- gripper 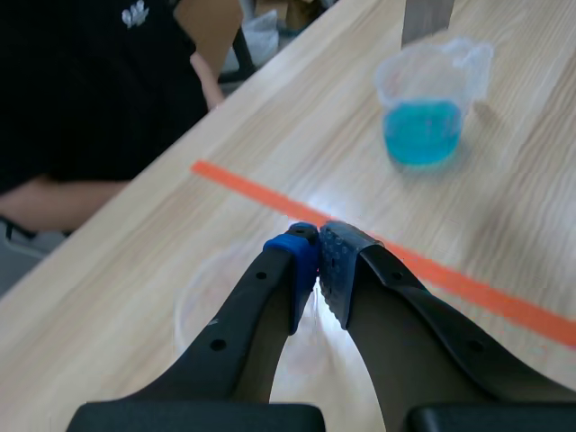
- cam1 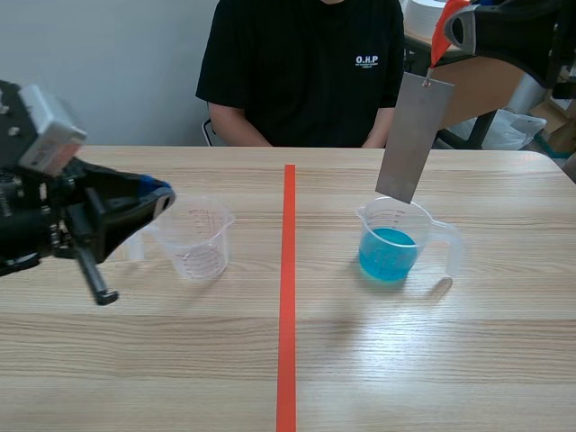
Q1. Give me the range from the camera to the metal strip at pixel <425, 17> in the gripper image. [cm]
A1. 26.6 cm

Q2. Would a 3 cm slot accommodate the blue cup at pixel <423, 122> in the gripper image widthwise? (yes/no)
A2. no

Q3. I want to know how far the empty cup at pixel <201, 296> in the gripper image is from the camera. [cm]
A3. 24.9 cm

